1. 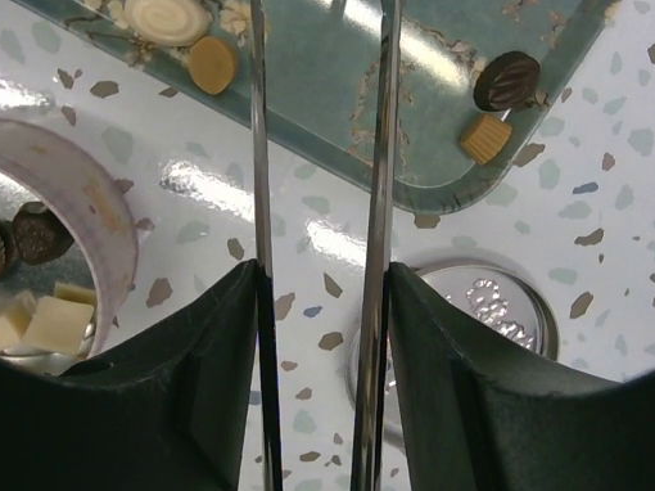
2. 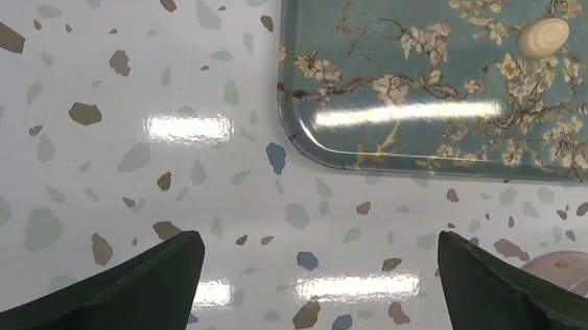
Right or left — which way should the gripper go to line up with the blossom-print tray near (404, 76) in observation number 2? right
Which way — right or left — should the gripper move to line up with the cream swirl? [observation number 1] left
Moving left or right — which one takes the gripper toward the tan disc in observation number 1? left
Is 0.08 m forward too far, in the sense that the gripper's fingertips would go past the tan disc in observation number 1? Nope.
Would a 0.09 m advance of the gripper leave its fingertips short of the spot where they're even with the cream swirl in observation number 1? Yep.
